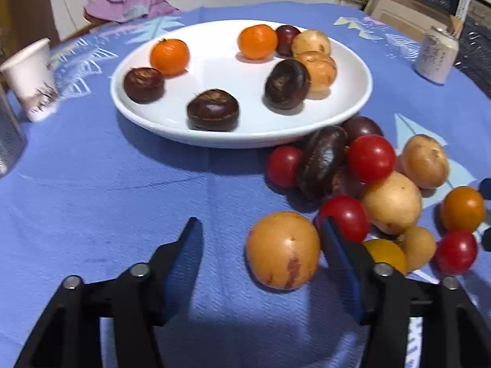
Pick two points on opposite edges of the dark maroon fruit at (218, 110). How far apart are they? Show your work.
Physical span ≈ 3.8 cm
Endpoints: (187, 110), (238, 110)
Span in pixels = 238 - 187 = 51 px
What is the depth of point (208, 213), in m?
0.15
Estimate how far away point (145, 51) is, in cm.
24.3
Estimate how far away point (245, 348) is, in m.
0.09
